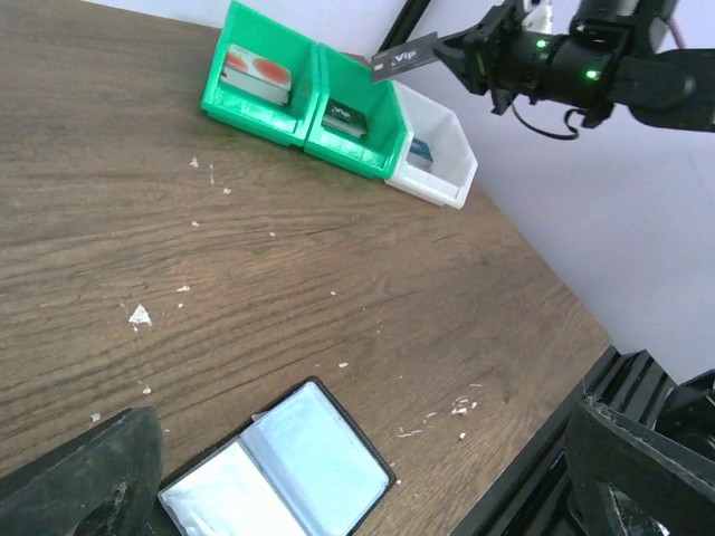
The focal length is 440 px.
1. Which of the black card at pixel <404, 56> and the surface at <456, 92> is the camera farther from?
surface at <456, 92>
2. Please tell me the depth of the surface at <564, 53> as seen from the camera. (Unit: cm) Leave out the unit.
38.6
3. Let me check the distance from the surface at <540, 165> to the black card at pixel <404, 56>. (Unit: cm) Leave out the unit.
35.4
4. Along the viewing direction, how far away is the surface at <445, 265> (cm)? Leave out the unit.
56.3
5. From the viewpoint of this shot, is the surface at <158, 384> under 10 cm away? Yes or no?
no
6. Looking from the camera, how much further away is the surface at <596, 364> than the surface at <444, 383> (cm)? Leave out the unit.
17.1
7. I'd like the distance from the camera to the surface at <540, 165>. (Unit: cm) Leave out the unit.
74.5
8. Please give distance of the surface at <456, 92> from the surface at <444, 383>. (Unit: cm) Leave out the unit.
60.2
